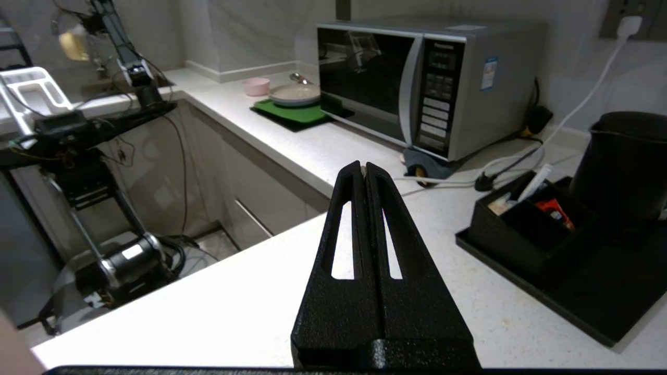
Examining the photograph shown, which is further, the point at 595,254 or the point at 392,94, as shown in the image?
the point at 392,94

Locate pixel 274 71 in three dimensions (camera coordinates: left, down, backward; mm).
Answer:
(301, -606, -1669)

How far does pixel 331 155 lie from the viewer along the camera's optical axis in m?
0.861

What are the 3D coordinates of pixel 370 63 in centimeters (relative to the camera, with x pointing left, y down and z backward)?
(-8.5, -31.4, -81.6)

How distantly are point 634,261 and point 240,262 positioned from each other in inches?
23.83

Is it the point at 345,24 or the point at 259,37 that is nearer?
the point at 345,24

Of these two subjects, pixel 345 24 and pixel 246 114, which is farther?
pixel 246 114

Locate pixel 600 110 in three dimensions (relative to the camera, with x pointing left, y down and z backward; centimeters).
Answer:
(-61.4, -19.4, -78.2)

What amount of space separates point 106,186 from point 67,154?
153 mm

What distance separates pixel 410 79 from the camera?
0.717 meters

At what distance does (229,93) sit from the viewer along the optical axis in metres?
1.373

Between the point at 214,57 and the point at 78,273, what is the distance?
41.53 inches

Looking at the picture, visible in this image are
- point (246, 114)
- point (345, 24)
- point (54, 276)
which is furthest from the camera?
point (54, 276)

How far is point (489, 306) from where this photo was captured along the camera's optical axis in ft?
1.504

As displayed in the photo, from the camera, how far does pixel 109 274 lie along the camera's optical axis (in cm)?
104.7

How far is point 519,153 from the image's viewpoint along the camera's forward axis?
0.824 metres

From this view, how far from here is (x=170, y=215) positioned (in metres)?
1.651

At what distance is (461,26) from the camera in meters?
0.744

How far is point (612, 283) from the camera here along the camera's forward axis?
0.476m

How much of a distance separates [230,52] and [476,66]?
1194mm

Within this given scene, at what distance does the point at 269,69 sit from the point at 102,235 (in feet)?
3.438

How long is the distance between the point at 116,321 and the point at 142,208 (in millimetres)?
1249

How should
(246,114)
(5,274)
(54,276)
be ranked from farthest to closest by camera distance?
1. (54,276)
2. (5,274)
3. (246,114)
